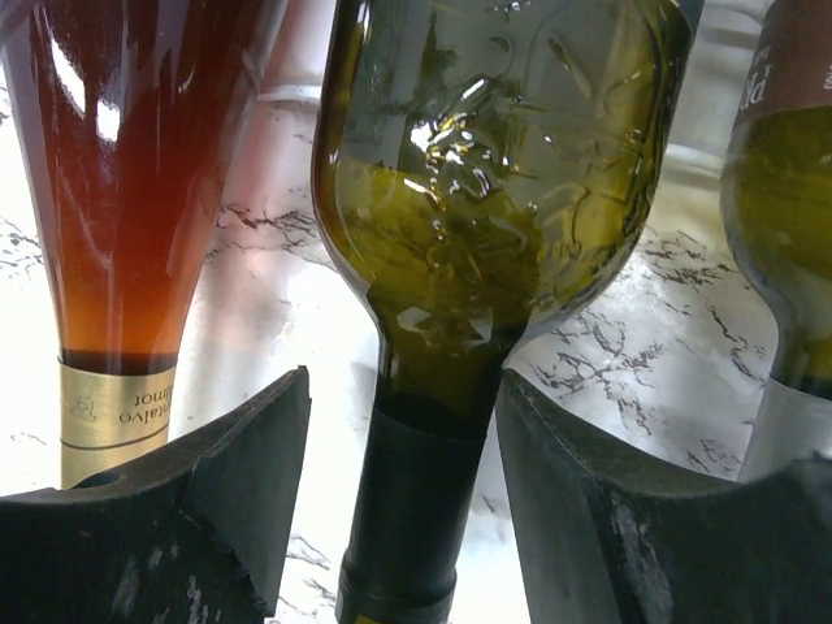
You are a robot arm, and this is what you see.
Q: Does nudging the amber wine bottle at (131, 91) on its left side, as the camera sees it, move it closer or farther, relative to the dark green bottle at (492, 137)?
A: closer
Q: In 'from the camera, the amber wine bottle at (131, 91) is on the ___ of the dark green bottle at (492, 137)', which option is incorrect, left or right?
A: right
